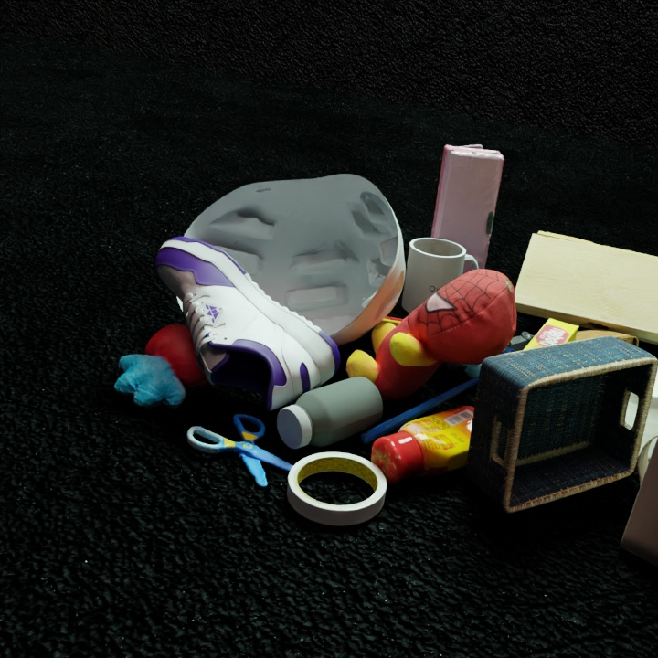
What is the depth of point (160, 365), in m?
0.903
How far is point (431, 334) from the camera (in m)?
0.914
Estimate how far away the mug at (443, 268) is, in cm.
125.5
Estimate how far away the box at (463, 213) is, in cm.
130.2
